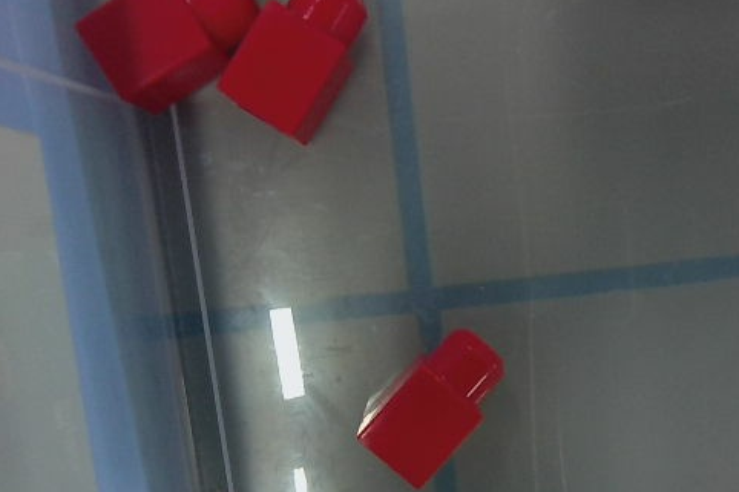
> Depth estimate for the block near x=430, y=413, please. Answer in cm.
25.9 cm.
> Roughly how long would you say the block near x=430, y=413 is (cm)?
5.9 cm.
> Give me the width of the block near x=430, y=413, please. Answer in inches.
1.3 in.
